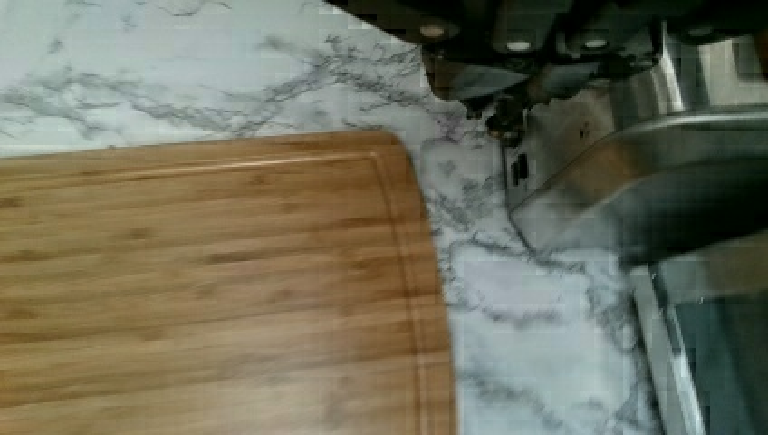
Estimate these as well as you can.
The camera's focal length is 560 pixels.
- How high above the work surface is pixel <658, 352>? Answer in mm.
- ~42 millimetres
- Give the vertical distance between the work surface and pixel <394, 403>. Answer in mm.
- ~18 millimetres
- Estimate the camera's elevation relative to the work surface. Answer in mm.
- ~389 millimetres
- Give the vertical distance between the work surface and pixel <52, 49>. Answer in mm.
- ~0 millimetres
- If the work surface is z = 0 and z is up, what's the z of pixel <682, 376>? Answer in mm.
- ~51 millimetres
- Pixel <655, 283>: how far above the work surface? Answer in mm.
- ~58 millimetres
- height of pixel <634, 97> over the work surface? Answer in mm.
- ~168 millimetres
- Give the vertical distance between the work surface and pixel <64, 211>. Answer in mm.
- ~17 millimetres
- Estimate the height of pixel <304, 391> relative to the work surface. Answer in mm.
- ~18 millimetres
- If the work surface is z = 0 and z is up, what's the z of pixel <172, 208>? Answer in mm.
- ~18 millimetres
